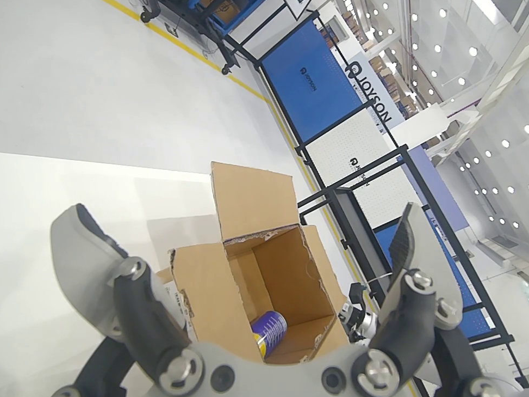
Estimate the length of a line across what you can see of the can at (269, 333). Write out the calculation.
Real size ~ 6.3 cm
Edge pixels: (256, 320), (278, 342)
Size in the image = sqrt((278 - 256)**2 + (342 - 320)**2) = 31 px
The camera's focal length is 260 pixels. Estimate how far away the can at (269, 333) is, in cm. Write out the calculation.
Depth = focal length * real size / size in the image = 260 * 6.3 / 31 = 52.8 cm
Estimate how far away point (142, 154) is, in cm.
139.9
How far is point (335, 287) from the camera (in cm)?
66.5
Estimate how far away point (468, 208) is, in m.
5.540
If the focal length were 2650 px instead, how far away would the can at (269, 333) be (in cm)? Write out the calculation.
Depth = focal length * real size / size in the image = 2650 * 6.3 / 31 = 538.5 cm
